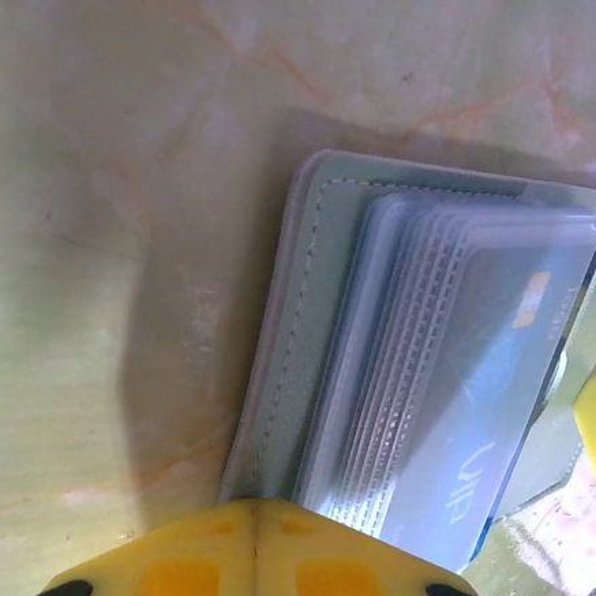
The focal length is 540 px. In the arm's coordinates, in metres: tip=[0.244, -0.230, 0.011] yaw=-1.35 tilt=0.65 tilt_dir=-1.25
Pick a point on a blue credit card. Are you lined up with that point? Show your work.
Blue credit card: at (501, 367)
Going straight down, the gripper lands at: (252, 491)
Gap right in the image ≈ 0.048 m
Gap up in the image ≈ 0.017 m
Image right, in the arm's axes = (cos(yaw), sin(yaw)) = (cos(-1.35), sin(-1.35)) = (0.219, -0.976)
Image up, in the arm's axes = (-sin(yaw), cos(yaw)) = (0.976, 0.219)
Move = gap right × image right + gap up × image up = 0.048 × (0.219, -0.976) + 0.017 × (0.976, 0.219) = (0.027, -0.043) m
Target = tip + move = (0.244, -0.230) + (0.027, -0.043) = (0.271, -0.273) m
Length of the move = √(0.027² + (-0.043)²) = 0.051 m
Lined up (within 0.02 m)? 0.051 ≥ 0.02, so no
